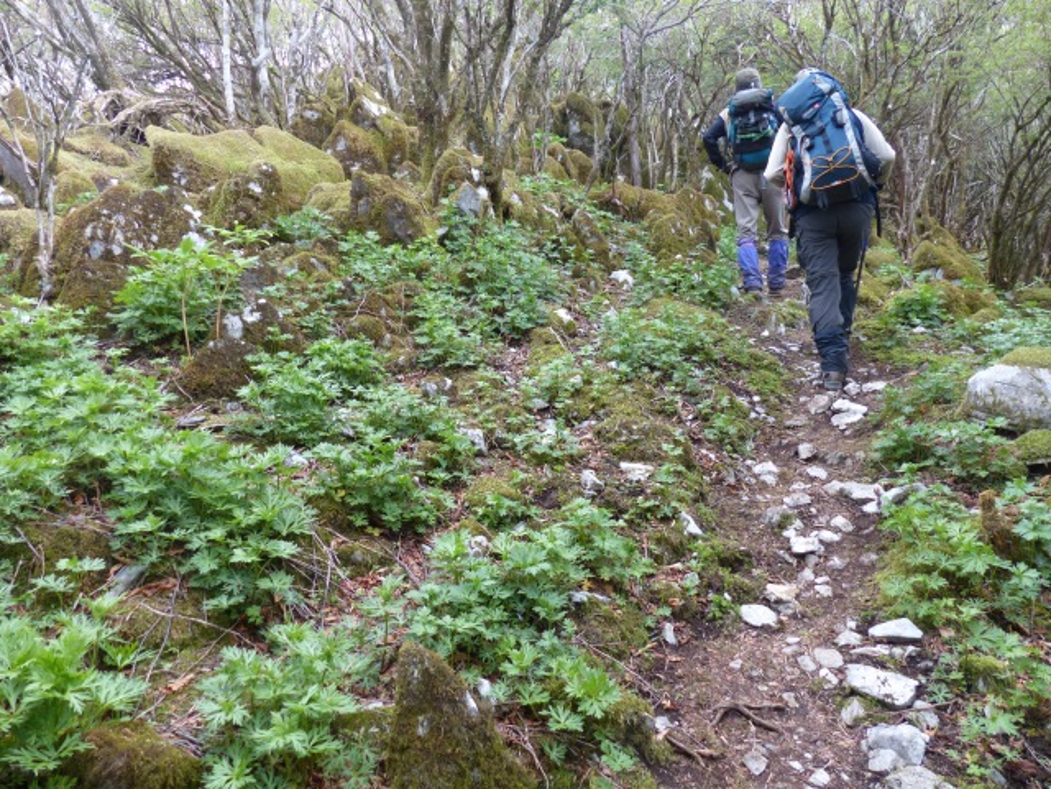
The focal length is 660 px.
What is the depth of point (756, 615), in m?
3.31
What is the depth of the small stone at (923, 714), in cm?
259.8
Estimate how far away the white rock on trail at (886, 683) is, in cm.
275.4
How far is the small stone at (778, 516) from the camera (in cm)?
407.8
